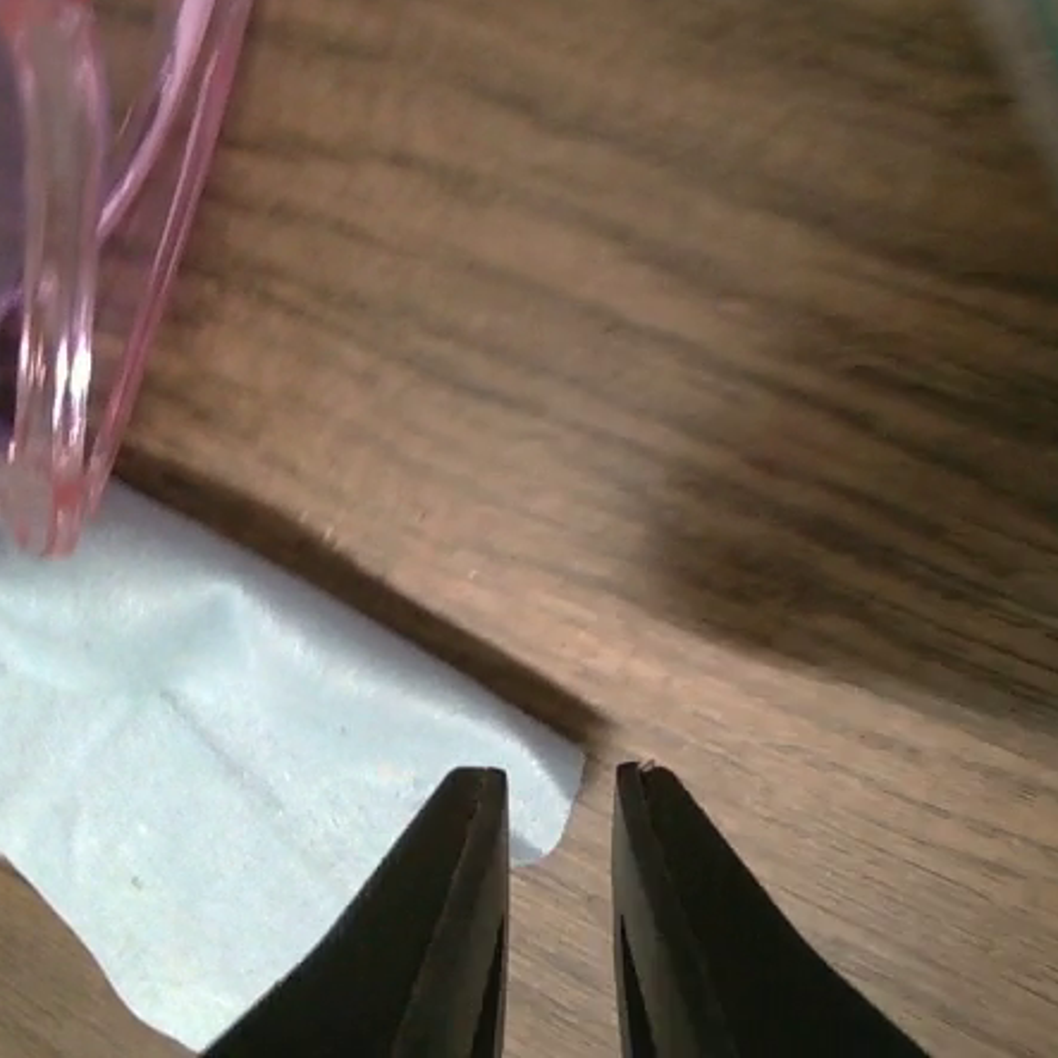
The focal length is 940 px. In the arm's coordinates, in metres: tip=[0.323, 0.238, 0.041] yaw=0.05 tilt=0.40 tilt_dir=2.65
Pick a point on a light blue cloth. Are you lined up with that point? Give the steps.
Light blue cloth: pixel (192, 746)
Spot straight below the gripper: (633, 703)
Offset right in the picture ≈ -0.073 m
Offset up in the picture ≈ -0.020 m
Picture right, in the arm's axes = (cos(yaw), sin(yaw)) = (cos(0.05), sin(0.05)) = (0.999, 0.050)
Picture up, in the arm's axes = (-sin(yaw), cos(yaw)) = (-0.050, 0.999)
Move = offset right × picture right + offset up × picture up = -0.073 × (0.999, 0.050) + (-0.020) × (-0.050, 0.999) = (-0.072, -0.024) m
Goal = tip + move = (0.323, 0.238) + (-0.072, -0.024) = (0.251, 0.214) m
Distance to move = √((-0.072)² + (-0.024)²) = 0.076 m
Lined up (within 0.02 m)? 0.076 ≥ 0.02, so no
